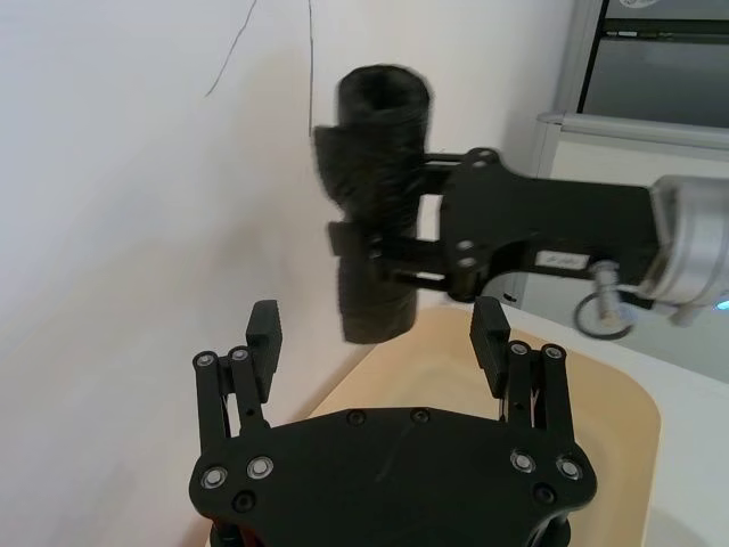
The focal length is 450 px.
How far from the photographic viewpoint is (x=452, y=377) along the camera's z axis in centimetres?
53.3

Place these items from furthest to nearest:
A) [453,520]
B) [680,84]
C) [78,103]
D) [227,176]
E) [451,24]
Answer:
1. [680,84]
2. [451,24]
3. [227,176]
4. [78,103]
5. [453,520]

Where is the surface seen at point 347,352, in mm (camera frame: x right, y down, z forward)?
(-15, 77, 447)

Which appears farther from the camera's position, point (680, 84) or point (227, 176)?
point (680, 84)

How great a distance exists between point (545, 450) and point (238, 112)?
216mm

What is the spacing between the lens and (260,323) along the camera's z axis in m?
0.16

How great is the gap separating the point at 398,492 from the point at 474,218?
4.79 inches

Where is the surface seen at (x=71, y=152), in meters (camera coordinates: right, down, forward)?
(-0.120, -0.050, 0.182)

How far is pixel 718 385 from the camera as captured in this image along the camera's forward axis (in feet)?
1.88

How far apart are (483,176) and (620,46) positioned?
2.375ft

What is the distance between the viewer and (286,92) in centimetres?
26.1

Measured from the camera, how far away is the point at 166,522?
30.1cm

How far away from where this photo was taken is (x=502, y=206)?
7.34 inches

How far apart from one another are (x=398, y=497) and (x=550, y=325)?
23.16 inches

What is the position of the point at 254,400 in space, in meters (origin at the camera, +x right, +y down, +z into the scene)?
(-0.034, 0.039, 0.139)

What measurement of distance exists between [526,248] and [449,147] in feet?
0.99

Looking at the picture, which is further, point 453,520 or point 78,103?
point 78,103

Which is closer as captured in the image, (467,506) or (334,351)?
(467,506)

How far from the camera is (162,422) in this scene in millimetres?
271

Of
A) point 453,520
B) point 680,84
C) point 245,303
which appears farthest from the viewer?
point 680,84

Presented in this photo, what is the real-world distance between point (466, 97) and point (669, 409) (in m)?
0.44

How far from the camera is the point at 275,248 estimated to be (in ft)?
1.01

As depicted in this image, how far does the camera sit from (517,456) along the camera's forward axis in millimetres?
102
